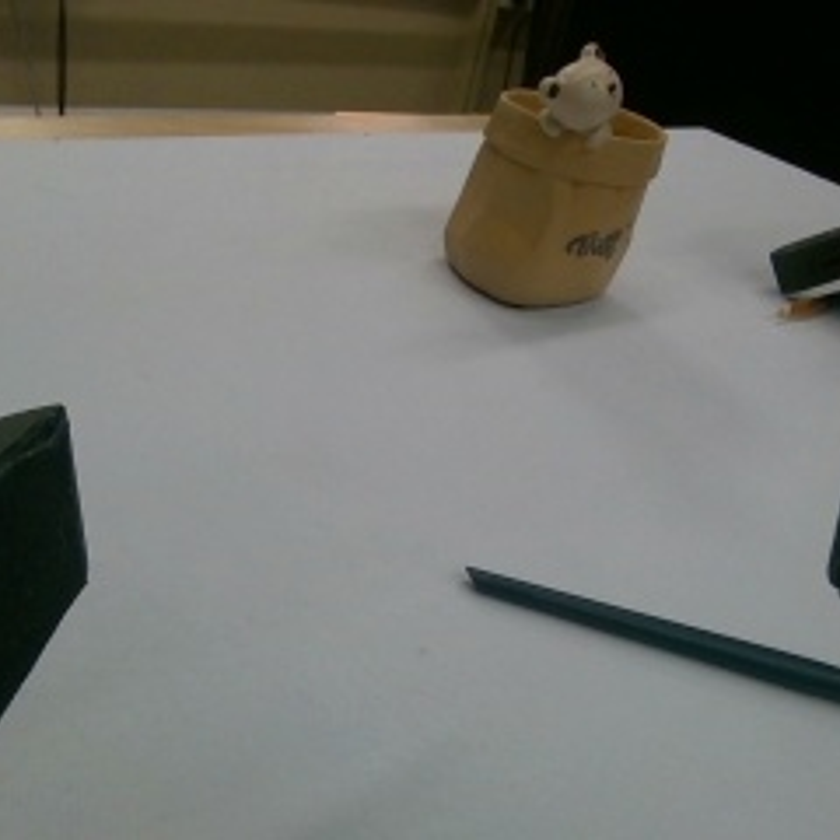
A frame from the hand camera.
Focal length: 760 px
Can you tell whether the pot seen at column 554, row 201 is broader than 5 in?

No.

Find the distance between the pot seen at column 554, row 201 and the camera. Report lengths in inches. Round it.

12

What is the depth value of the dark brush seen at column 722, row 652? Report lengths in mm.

193

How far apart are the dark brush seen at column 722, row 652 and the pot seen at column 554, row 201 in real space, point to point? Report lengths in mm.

188

